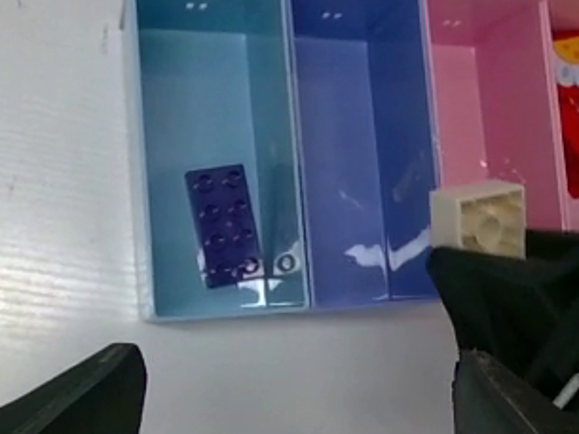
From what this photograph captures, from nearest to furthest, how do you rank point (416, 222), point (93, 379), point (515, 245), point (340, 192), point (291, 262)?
point (93, 379), point (515, 245), point (291, 262), point (416, 222), point (340, 192)

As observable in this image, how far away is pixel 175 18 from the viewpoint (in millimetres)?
407

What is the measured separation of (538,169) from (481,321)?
18.4 cm

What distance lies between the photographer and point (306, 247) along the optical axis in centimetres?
35.3

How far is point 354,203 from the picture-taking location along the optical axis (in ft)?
1.430

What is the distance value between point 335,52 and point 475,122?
0.099 m

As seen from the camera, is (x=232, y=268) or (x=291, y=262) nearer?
(x=291, y=262)

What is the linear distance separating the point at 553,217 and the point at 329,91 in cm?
14.6

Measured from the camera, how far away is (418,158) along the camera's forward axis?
15.53 inches

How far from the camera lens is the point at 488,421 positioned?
111 millimetres

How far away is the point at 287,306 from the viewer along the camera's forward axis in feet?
1.147

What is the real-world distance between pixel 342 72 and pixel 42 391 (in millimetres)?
357

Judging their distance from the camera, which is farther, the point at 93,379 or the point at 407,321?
the point at 407,321

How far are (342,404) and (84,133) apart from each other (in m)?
0.206

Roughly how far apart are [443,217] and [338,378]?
16.3cm

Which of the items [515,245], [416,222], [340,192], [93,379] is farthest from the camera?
[340,192]

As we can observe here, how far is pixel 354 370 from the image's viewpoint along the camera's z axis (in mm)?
425

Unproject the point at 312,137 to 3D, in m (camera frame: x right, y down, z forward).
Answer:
(0.013, -0.045, 0.435)

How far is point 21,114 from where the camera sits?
1.296 feet

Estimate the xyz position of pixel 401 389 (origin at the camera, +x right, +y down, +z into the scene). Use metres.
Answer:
(0.066, 0.102, 0.431)

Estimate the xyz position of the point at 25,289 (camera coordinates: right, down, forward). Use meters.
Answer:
(-0.134, 0.037, 0.382)

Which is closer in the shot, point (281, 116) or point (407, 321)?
point (281, 116)

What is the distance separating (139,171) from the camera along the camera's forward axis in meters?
0.339
